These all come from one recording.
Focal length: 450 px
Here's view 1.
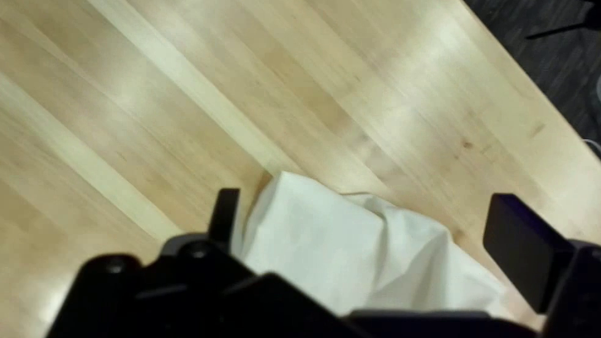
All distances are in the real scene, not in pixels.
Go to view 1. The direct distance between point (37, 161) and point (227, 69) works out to 20.8 centimeters.
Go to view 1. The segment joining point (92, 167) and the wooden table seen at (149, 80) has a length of 10.4 centimeters.
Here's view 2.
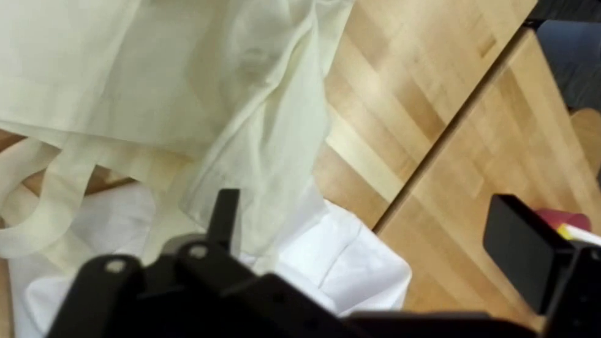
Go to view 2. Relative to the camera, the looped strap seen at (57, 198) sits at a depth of 29.1 centimeters.
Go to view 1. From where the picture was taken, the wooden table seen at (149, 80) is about 44.3 centimeters away.
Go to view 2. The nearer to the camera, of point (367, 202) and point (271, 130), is point (271, 130).
